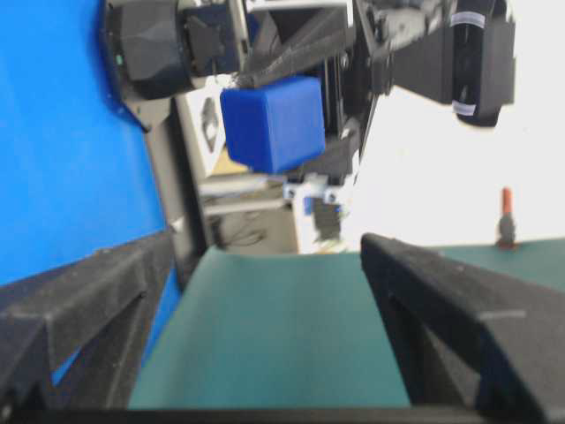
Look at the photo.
camera to the surface at (540, 323) distance pls
Roughly is fine. Reply in plain English. -> Looks like 83mm.
Of the surface at (222, 158) and the blue block at pixel (272, 122), which has the smaller depth? Reply in plain English. -> the blue block at pixel (272, 122)
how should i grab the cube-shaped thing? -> grip it gently by two opposite sides
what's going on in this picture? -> a wrist camera looks past two dark gripper fingers at a green surface, with a black robotic arm and a blue block further back.
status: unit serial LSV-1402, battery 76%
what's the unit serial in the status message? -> the unit serial is LSV-1402.
The surface at (334, 170) is how far from the camera? Roughly is fine. Reply in plain English. -> 354mm, roughly.
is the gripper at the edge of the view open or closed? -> it's open, with a wide gap between the fingers.
